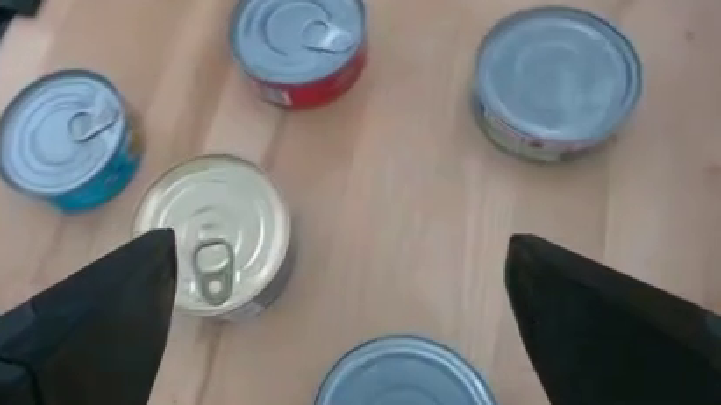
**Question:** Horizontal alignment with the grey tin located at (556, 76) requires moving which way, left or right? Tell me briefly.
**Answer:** Right, no doubt.

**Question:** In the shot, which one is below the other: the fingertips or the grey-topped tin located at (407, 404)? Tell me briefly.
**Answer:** The grey-topped tin located at (407, 404) appears below the fingertips in the shot.

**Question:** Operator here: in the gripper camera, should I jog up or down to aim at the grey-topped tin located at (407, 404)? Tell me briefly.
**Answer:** Down.

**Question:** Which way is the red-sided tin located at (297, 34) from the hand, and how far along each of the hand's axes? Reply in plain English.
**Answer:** To get to the red-sided tin located at (297, 34): 0.011 m to the left, 0.005 m up and 0.250 m forward.

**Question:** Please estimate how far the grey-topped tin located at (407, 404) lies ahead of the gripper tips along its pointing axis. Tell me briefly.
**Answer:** Close to 0.102 m.

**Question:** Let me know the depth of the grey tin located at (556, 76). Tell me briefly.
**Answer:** 0.305 m, roughly.

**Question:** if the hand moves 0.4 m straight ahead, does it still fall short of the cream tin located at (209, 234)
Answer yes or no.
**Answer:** No.

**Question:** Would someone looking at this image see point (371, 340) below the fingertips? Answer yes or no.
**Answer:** Yes.

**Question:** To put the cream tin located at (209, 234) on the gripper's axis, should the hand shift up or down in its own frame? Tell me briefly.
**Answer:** It's down.

